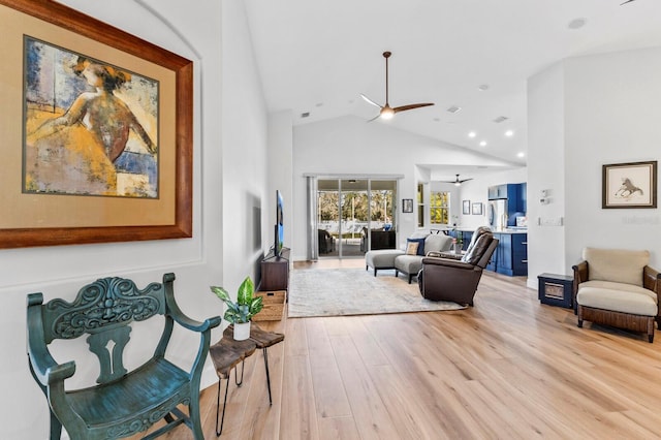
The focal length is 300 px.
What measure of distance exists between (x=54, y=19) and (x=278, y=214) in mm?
3130

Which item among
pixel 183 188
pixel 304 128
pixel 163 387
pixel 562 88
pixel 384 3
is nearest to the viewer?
pixel 163 387

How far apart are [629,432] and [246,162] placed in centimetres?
380

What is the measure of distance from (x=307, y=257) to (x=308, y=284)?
3.06 metres

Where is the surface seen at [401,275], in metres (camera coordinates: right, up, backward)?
(1.44, -1.12, -6.04)

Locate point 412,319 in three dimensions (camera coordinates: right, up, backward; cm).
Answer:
(97, -118, -353)

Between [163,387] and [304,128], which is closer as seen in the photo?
[163,387]

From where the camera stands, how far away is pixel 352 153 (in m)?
8.52

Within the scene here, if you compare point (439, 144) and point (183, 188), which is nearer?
point (183, 188)

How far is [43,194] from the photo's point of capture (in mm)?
1348

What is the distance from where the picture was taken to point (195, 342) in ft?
6.71

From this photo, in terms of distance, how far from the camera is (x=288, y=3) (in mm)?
3479

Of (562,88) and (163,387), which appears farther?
(562,88)

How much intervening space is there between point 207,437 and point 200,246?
1117mm

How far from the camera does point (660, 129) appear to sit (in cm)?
374

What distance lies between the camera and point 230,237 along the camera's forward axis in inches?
106

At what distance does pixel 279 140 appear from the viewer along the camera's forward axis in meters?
7.20

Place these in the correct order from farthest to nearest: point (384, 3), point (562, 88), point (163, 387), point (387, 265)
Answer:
1. point (387, 265)
2. point (562, 88)
3. point (384, 3)
4. point (163, 387)

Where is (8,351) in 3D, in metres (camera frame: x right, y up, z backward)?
(-1.37, -0.56, -1.26)

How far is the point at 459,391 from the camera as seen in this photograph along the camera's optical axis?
6.72 ft

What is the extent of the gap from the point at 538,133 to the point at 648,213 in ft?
5.68

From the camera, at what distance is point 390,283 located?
5320 mm

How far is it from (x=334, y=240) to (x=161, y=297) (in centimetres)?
706
